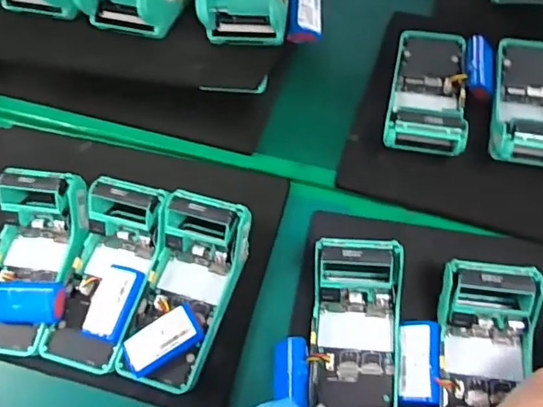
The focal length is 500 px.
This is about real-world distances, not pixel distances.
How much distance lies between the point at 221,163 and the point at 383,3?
30.7 cm

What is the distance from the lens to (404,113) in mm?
464

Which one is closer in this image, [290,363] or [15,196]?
[290,363]

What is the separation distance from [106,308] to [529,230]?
1.350 ft

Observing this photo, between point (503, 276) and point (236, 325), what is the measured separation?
244 mm

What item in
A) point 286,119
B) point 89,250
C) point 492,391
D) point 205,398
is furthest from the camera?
point 286,119

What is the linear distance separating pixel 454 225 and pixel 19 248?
0.441m

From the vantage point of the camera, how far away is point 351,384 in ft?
1.401

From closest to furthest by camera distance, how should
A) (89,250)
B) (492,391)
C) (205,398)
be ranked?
(492,391), (205,398), (89,250)

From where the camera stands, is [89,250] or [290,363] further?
[89,250]

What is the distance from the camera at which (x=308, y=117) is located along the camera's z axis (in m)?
0.558

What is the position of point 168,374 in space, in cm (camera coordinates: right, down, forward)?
(-8.8, 14.9, 45.1)

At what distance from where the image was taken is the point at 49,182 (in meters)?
0.500

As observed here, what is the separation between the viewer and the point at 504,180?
1.633 ft

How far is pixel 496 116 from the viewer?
510 millimetres

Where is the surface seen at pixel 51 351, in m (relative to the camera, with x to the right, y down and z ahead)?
(-0.197, 0.134, 0.474)

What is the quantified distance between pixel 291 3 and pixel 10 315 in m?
0.417

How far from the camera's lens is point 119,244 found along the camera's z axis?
0.520 m

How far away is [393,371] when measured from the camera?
0.423 m

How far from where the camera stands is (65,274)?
50.2 cm

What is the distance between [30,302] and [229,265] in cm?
18.4

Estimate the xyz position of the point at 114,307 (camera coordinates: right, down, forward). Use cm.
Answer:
(-13.8, 9.2, 46.2)

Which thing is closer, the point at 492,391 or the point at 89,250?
the point at 492,391
